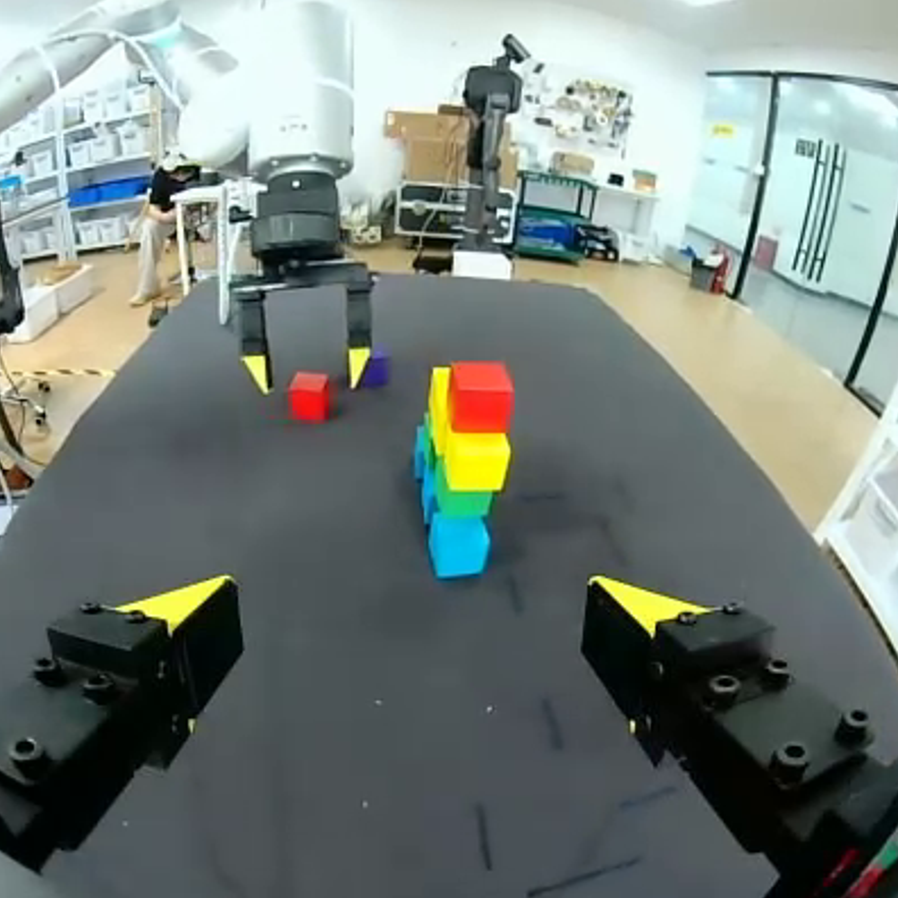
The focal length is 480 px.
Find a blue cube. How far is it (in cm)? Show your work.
Position in the image: (456, 536)
Opposite edges: (429, 544), (488, 544)
Span in pixels = 488 - 429 = 59 px
True span ≈ 3.5 cm
Depth = focal length * true span / span in pixels = 480 * 3.5 / 59 = 28.5 cm
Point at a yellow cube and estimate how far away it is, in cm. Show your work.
Position in the image: (477, 456)
Opposite edges: (443, 461), (509, 461)
Span in pixels = 509 - 443 = 66 px
True span ≈ 3.6 cm
Depth = focal length * true span / span in pixels = 480 * 3.6 / 66 = 26.2 cm
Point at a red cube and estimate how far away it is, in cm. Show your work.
Position in the image: (484, 397)
Opposite edges: (480, 363), (480, 431)
Span in pixels = 431 - 363 = 68 px
True span ≈ 3.8 cm
Depth = focal length * true span / span in pixels = 480 * 3.8 / 68 = 26.8 cm
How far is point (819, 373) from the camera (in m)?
2.661
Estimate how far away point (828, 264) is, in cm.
273.2
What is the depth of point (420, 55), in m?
3.375
